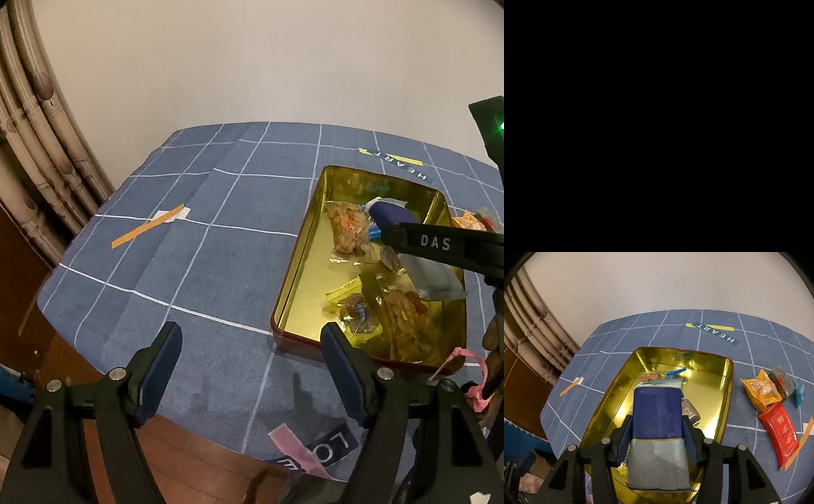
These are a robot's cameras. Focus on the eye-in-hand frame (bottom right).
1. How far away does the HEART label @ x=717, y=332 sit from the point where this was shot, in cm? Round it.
27 cm.
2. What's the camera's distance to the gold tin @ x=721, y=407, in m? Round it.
0.16 m.
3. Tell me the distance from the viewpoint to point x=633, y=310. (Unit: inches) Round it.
18 in.
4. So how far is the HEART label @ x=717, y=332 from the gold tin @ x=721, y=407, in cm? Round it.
20 cm.
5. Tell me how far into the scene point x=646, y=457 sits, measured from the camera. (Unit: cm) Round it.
8 cm.
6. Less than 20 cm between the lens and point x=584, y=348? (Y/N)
N.
